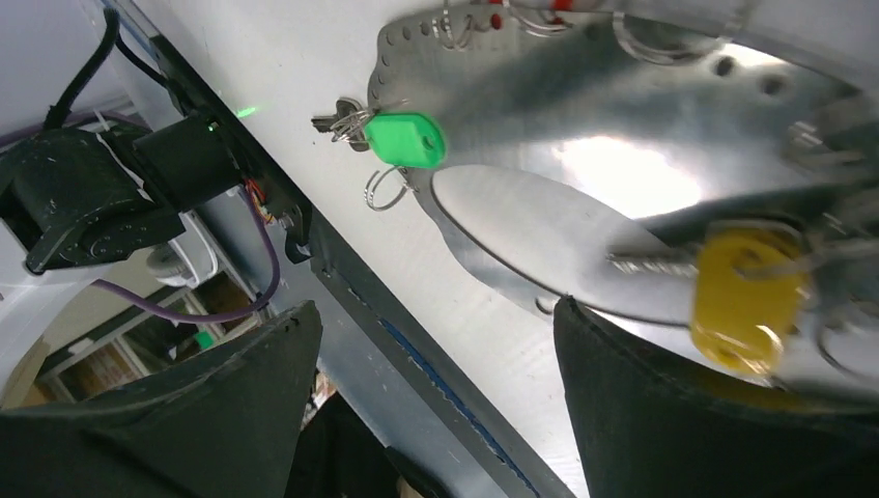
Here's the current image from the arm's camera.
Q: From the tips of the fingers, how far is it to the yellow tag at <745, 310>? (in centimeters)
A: roughly 8.6 cm
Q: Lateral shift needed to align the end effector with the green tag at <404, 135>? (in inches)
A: left 0.5 in
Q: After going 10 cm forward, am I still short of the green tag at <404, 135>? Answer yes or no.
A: no
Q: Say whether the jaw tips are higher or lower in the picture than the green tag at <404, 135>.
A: lower
